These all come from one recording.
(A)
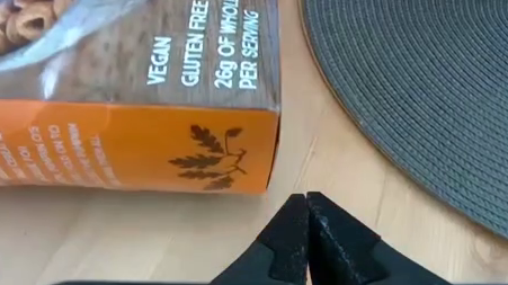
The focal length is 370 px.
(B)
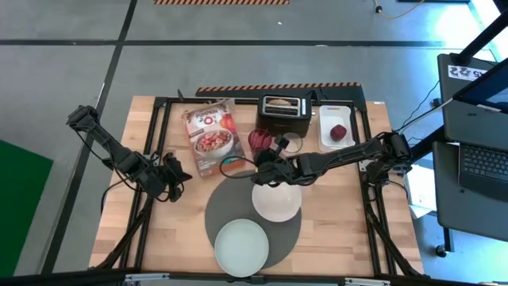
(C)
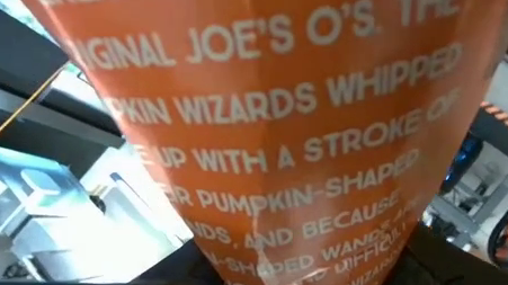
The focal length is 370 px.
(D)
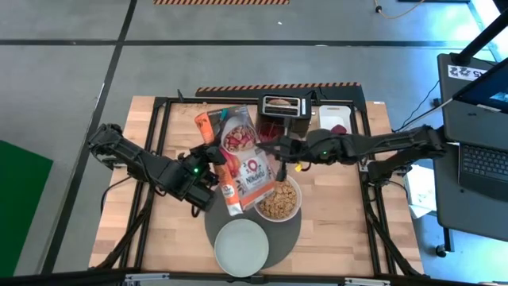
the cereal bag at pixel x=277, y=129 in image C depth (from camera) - 1.7 in
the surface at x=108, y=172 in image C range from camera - 123.8 in
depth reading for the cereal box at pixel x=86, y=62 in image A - 5.2 in
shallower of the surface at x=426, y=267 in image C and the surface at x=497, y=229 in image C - the surface at x=426, y=267 in image C
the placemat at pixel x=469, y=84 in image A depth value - 9.4 in
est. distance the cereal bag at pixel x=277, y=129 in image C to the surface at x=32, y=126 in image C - 122.7 in
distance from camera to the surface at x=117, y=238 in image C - 114.8 in
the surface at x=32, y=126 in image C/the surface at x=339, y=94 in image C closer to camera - the surface at x=339, y=94 in image C
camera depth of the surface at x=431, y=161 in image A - 8.2 in
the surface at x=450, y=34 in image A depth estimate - 10.2 in
